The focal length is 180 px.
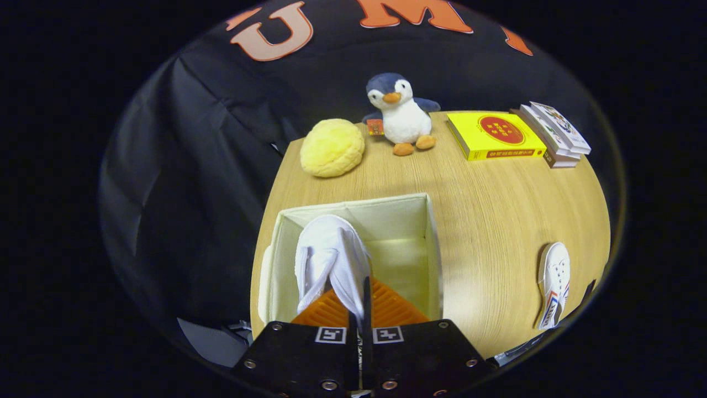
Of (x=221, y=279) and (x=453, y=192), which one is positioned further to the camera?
(x=221, y=279)

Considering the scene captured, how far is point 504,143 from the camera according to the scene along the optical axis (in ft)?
1.000

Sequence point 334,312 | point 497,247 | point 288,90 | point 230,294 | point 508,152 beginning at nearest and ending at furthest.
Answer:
point 334,312 → point 497,247 → point 508,152 → point 288,90 → point 230,294

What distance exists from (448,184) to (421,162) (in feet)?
0.305

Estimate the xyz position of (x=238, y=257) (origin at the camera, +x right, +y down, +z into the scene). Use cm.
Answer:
(-61.5, 29.8, 74.2)

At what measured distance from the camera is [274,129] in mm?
749

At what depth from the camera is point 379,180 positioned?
40.9cm

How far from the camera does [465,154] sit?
14.11 inches

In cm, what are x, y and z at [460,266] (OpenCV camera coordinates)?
(17.7, 12.0, 26.6)

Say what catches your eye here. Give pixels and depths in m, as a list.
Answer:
- round yellow plush bun [332, 147]: 0.369 m
- white canvas shoe [328, 254]: 0.134 m
- pale wooden bench [497, 221]: 0.276 m
- open cream fabric storage box [353, 210]: 0.215 m
- yellow book [494, 135]: 0.323 m

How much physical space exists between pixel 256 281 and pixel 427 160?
0.540 metres

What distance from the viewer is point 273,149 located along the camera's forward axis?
2.736 ft

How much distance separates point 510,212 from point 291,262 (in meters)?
0.409

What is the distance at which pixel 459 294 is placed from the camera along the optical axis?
0.242 metres

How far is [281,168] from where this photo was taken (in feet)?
1.833

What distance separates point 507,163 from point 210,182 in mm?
1062

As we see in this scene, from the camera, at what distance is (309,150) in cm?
38.5

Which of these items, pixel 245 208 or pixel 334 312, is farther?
pixel 245 208
